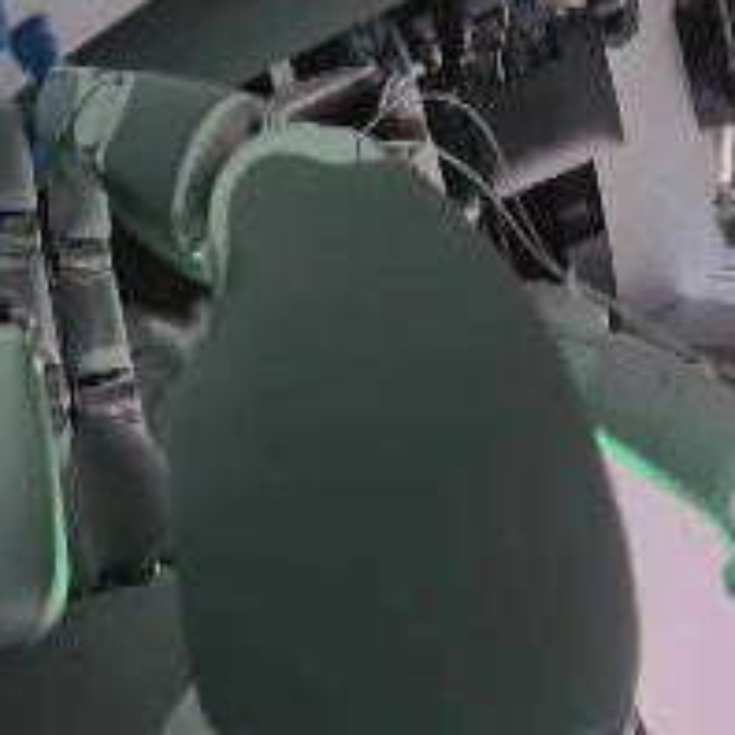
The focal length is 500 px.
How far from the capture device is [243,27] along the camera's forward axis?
0.372m

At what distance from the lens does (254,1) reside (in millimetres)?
332

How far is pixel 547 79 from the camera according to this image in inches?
55.05

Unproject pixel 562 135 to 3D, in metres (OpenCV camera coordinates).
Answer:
(0.601, -0.512, 1.407)

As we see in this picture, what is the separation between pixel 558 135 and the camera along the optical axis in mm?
1409

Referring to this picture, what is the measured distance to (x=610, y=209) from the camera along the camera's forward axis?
2.826 metres

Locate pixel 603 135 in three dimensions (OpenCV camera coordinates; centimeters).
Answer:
(71.9, -50.0, 137.5)

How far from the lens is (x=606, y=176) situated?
275.2cm

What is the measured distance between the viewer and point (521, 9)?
1350 mm

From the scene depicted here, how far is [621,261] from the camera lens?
9.595ft

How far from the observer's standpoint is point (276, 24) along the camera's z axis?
41.2 centimetres

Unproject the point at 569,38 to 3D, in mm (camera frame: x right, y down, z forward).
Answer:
(658, -739, 1365)
